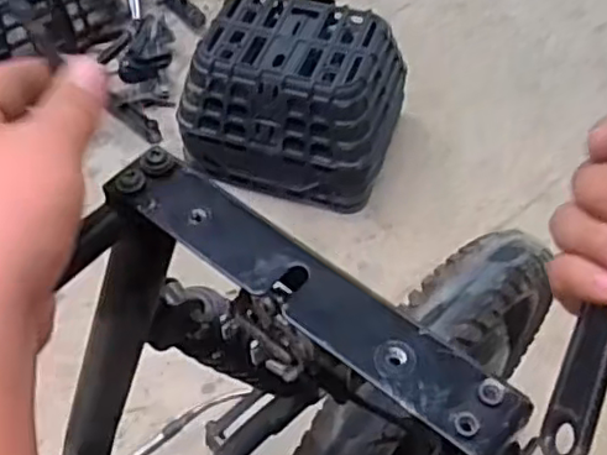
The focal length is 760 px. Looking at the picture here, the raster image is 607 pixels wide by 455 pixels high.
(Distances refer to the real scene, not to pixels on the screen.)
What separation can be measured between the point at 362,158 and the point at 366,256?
14.4cm

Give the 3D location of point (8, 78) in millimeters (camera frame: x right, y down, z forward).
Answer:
(-121, -61, 307)

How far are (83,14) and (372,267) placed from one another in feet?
2.499

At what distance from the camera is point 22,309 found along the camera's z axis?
25.3cm

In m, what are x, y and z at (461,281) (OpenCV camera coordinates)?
(0.120, 0.041, 0.579)

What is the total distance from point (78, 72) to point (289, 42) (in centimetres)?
83.3

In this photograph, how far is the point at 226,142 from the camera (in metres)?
1.153

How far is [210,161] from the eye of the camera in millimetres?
1194

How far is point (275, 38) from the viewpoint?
1.131m

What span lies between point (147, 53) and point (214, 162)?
340 mm

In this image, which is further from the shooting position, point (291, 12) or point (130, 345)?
point (291, 12)

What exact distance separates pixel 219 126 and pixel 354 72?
21.8cm

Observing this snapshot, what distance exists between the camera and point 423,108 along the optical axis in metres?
1.360

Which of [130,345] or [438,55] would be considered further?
[438,55]

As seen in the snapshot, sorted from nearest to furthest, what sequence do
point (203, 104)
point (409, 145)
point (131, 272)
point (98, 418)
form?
point (131, 272)
point (98, 418)
point (203, 104)
point (409, 145)

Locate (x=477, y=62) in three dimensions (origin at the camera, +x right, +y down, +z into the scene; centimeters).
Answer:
(31.2, -29.6, 139.2)

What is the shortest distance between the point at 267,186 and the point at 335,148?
150 mm

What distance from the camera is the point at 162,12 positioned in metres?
1.476

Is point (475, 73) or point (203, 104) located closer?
point (203, 104)

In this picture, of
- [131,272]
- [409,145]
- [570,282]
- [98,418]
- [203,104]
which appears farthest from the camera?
[409,145]

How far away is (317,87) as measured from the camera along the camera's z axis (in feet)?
3.523

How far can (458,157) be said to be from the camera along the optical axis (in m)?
1.321

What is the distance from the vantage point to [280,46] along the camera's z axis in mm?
1124
